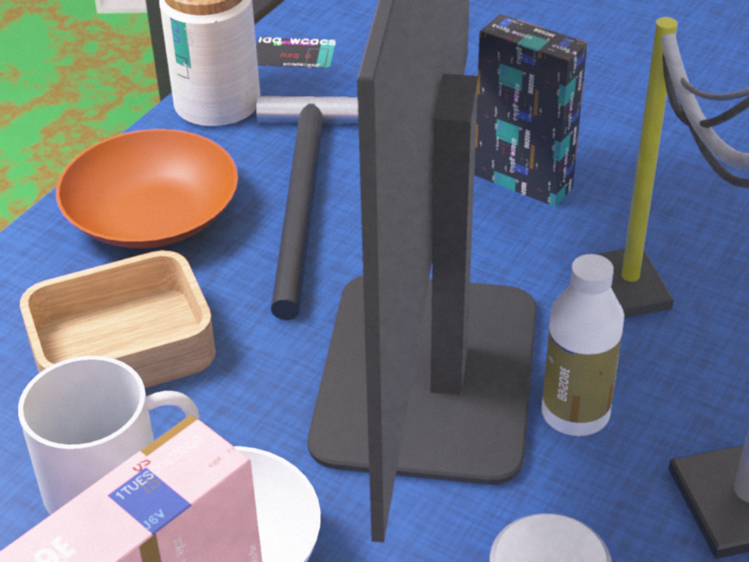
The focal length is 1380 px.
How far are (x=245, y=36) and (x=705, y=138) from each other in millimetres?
531

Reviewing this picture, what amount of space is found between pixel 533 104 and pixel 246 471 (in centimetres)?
63.2

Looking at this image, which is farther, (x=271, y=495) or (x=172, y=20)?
(x=172, y=20)

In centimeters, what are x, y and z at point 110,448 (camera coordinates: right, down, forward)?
(-18.7, 11.9, 98.1)

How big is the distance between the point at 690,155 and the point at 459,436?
0.444 m

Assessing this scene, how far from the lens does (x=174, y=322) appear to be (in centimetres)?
119.3

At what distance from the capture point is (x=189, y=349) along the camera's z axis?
113.2 centimetres

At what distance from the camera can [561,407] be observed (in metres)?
1.079

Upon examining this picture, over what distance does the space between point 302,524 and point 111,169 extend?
1.567ft

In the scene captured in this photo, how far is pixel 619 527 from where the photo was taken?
1.026 metres

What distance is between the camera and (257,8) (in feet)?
8.519

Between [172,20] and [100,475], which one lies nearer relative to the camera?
[100,475]

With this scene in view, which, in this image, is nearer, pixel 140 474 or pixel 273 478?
pixel 140 474

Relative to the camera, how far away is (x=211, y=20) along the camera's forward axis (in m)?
1.321

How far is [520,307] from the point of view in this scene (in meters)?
1.189

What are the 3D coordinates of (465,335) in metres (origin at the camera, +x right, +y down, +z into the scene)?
(0.072, 0.043, 1.100)

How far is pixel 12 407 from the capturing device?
44.37 inches
